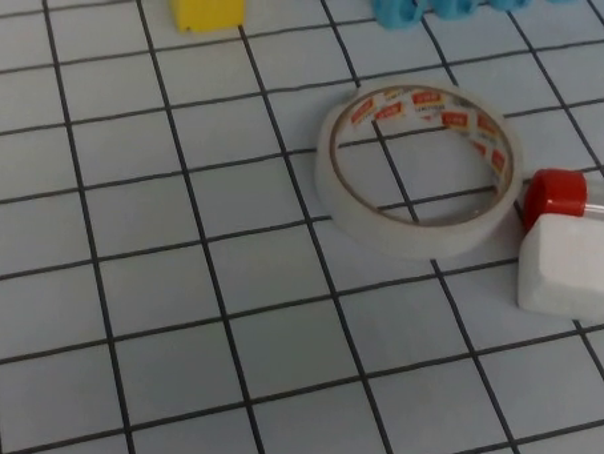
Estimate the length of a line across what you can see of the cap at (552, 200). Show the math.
True size: about 2.6 cm
Opposite edges: (526, 200), (586, 200)
Size in pixels = 586 - 526 = 60 px
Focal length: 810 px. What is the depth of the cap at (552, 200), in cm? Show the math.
Depth = focal length * true size / size in pixels = 810 * 2.6 / 60 = 35.1 cm
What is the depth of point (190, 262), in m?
0.370
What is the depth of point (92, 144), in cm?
40.4
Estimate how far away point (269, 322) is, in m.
0.355
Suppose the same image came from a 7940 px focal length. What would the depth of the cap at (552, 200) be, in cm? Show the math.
Depth = focal length * true size / size in pixels = 7940 * 2.6 / 60 = 344.1 cm
